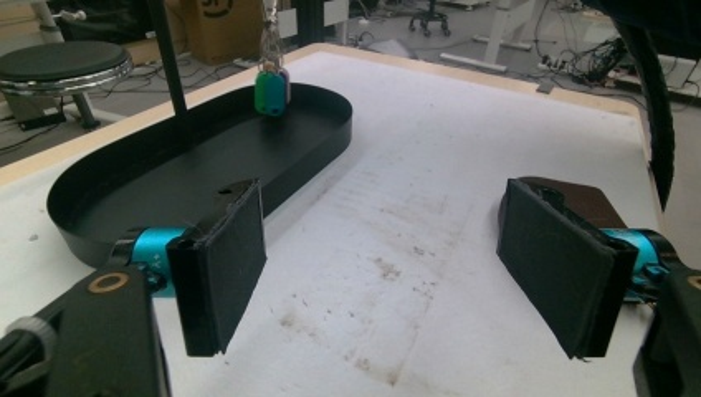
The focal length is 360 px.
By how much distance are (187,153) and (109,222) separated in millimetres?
108

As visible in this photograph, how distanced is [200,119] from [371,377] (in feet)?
1.030

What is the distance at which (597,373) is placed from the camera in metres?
0.196

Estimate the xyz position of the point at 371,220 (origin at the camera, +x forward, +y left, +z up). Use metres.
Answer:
(0.289, -0.016, -0.018)

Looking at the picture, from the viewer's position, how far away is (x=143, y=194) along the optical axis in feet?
1.003

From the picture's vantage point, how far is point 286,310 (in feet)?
0.725

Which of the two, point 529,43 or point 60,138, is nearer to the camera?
point 60,138

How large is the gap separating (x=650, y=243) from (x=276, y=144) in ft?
1.115

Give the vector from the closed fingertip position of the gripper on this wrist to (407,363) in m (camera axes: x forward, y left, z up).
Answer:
(0.083, -0.022, -0.083)

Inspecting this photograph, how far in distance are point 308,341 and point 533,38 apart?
3453mm

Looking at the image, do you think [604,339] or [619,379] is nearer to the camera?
[604,339]

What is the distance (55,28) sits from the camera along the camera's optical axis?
1.464m

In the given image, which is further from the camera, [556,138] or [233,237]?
[556,138]

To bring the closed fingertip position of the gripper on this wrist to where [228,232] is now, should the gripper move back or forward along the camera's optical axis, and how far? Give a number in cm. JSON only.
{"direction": "back", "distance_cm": 3.3}

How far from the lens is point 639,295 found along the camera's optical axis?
0.072 metres

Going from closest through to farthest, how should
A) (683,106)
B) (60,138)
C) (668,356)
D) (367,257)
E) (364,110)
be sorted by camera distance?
(668,356)
(367,257)
(364,110)
(60,138)
(683,106)

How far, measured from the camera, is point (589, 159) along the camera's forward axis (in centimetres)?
37.8

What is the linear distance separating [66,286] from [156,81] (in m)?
2.290

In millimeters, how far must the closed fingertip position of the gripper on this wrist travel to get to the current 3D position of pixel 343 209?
186

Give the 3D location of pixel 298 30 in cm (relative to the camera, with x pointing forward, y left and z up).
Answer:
(138.9, 20.3, 65.3)

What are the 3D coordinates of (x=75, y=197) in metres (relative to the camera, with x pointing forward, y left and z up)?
(0.284, 0.220, 0.001)

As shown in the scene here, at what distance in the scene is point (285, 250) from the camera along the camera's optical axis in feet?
0.853

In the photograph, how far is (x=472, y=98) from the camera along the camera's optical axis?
0.496 m

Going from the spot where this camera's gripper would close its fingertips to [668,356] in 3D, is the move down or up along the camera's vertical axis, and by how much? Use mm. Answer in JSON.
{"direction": "down", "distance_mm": 21}

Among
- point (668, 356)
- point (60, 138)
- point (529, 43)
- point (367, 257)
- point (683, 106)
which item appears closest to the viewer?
point (668, 356)

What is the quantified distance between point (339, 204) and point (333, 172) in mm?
48

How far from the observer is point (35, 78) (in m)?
0.848
